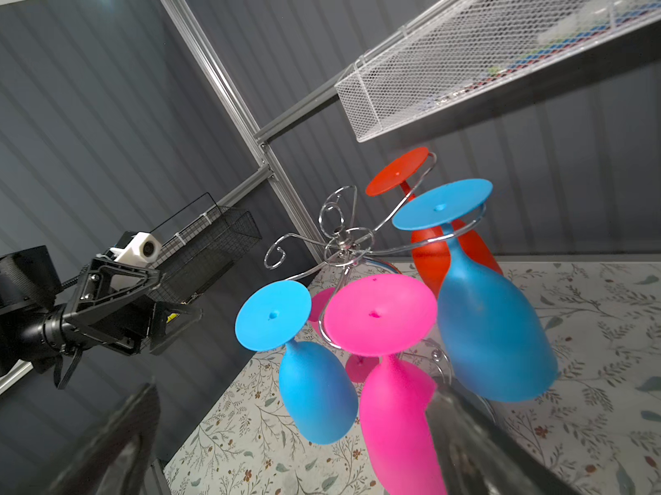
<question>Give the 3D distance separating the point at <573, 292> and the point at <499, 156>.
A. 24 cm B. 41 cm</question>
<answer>A.</answer>
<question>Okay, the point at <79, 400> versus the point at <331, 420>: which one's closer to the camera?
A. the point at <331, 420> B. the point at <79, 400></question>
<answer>A.</answer>
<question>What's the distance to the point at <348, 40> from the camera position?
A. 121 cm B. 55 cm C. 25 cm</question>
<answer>B.</answer>
